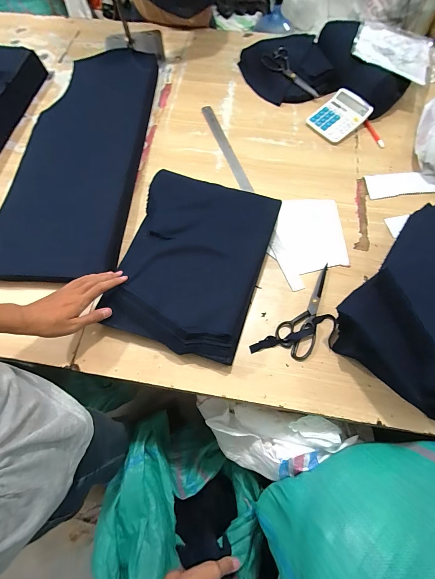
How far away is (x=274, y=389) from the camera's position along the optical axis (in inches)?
20.87

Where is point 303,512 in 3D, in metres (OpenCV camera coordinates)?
(0.155, 0.403, 0.493)

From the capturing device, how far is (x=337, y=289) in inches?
24.00

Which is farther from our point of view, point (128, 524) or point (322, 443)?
point (128, 524)

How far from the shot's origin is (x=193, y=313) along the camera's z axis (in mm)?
525

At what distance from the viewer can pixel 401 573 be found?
0.35 metres

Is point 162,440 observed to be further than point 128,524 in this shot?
Yes

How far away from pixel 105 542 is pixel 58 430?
1.741ft

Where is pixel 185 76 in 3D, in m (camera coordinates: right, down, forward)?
(-0.103, -0.698, 0.903)

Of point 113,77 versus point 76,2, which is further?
point 76,2

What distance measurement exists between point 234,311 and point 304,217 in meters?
0.34

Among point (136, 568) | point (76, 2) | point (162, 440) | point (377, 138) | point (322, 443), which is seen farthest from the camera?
point (76, 2)

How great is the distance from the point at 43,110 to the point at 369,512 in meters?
1.21

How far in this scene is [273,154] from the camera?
2.549 feet

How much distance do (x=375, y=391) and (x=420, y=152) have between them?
0.64 m

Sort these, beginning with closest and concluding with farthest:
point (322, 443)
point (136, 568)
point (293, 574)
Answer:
point (293, 574) < point (322, 443) < point (136, 568)

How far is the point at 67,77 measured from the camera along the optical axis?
880mm

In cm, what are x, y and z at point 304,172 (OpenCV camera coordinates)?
(23.9, -32.2, 75.3)

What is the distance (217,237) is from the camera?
1.927 ft

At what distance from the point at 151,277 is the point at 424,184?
29.50 inches

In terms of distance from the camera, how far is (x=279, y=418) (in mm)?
582

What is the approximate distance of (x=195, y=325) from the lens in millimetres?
512

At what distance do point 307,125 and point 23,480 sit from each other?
1007 millimetres
